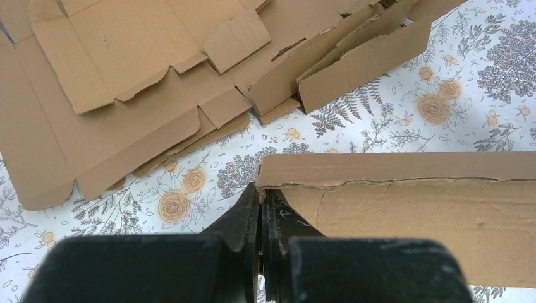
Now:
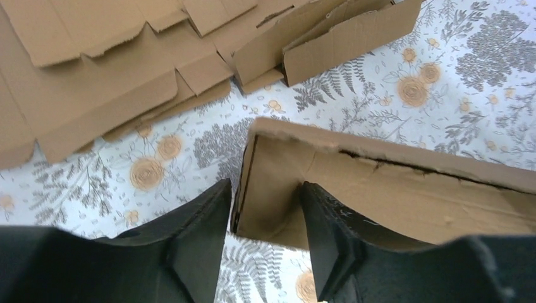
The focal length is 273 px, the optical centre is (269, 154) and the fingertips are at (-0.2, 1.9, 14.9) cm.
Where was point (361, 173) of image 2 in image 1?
[377, 190]
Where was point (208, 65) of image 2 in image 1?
[227, 100]
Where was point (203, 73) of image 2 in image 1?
[223, 108]
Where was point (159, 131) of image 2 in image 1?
[184, 165]
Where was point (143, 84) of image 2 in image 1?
[169, 122]
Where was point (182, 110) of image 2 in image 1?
[205, 144]
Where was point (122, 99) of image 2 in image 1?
[150, 137]
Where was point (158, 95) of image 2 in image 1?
[182, 131]
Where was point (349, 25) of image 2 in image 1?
[360, 51]
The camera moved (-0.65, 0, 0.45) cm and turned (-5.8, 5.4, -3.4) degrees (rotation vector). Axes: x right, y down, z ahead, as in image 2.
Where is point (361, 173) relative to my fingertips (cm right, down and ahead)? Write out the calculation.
Match in image 1: (377, 190)
Lens distortion: small
Corrected for the turn = (377, 190) rotated by (5.8, -5.4, 3.4) degrees = (346, 167)
Parallax in x = 346 − 361 = -15 px
Pixels from centre = 346 − 269 = 77 px
Depth = (focal length × move right − pixels from centre × move ahead) ÷ parallax = (273 × (-0.65) − 77 × 0.45) ÷ (-15) = (-177.45 − 34.65) ÷ (-15) = -212.1 ÷ (-15) = 14.1 cm
Right of the camera = (x − centre x) × depth ÷ focal length = (361 − 269) × 14.1 ÷ 273 = 4.8 cm
Down from the camera = (y − centre y) × depth ÷ focal length = (173 − 154) × 14.1 ÷ 273 = 1.0 cm
Offset = (right, down, depth) − fingertips = (4.8, 1.0, 14.1) − (-0.2, 1.9, 14.9) = (5.0, -0.9, -0.8) cm
Between the fingers? maybe
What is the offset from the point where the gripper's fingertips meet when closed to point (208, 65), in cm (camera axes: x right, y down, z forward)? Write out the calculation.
Match in image 1: (227, 100)
Lens distortion: small
Corrected for the turn = (227, 100) rotated by (5.8, -5.4, 3.4) degrees = (203, 66)
Parallax in x = 203 − 208 = -5 px, too small to triangulate
Depth by eye ≈ 34.1 cm
Right of the camera = (x − centre x) × depth ÷ focal length = (208 − 269) × 34.1 ÷ 273 = -7.6 cm
Down from the camera = (y − centre y) × depth ÷ focal length = (65 − 154) × 34.1 ÷ 273 = -11.1 cm
Offset = (right, down, depth) − fingertips = (-7.6, -11.1, 34.1) − (-0.2, 1.9, 14.9) = (-7.4, -13.0, 19.2) cm
Between the fingers? no
